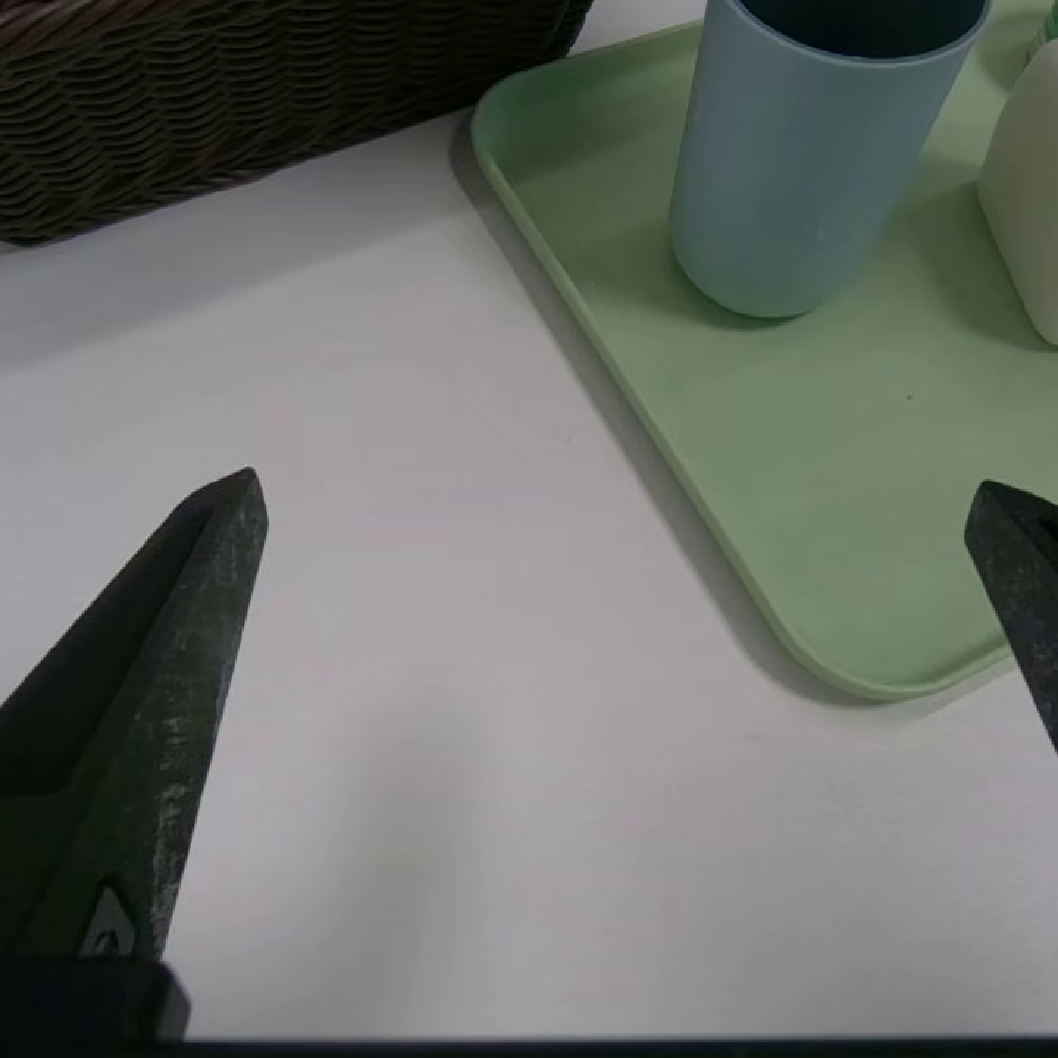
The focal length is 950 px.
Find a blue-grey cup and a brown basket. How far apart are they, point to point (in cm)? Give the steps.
Blue-grey cup: pixel (825, 71), depth ≈ 22.8 cm
Brown basket: pixel (74, 112), depth ≈ 27.5 cm
Gap in the image plane ≈ 20.6 cm
Depth gap = 27.5 - 22.8 = 4.7 cm
Total distance = √(gap in the image plane² + depth gap²) = √(20.6² + 4.7²) = 21.1 cm
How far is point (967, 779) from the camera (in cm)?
25.2
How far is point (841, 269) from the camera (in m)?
0.302
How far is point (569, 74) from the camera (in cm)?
36.1
